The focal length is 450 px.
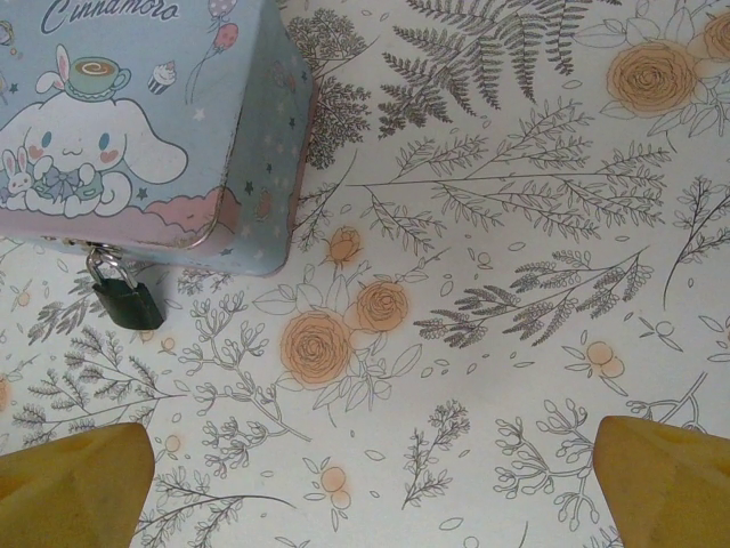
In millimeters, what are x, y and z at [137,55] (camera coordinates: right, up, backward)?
(-107, 101, -204)

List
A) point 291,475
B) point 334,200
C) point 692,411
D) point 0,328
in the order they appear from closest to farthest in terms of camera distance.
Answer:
point 692,411
point 291,475
point 334,200
point 0,328

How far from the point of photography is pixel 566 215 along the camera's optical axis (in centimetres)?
21.6

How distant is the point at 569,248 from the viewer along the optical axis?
8.38 inches

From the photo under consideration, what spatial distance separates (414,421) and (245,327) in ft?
0.343

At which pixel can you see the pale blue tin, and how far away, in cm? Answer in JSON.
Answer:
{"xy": [148, 126], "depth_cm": 19.5}

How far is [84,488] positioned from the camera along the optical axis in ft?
0.240

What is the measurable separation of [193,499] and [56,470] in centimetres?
19.1

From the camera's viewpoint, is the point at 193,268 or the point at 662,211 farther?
the point at 193,268

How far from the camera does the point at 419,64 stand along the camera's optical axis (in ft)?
0.828

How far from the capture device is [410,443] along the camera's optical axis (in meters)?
0.213

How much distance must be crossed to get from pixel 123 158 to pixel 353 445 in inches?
6.73

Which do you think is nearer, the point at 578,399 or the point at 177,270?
the point at 578,399

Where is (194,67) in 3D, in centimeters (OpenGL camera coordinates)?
(-7.7, 9.0, -19.4)

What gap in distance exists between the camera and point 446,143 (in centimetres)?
23.9

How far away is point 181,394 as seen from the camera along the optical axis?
0.814 feet

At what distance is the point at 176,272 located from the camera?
10.44 inches

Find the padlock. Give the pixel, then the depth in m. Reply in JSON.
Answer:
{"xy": [130, 304], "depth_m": 0.240}

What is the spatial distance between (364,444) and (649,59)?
0.239 meters
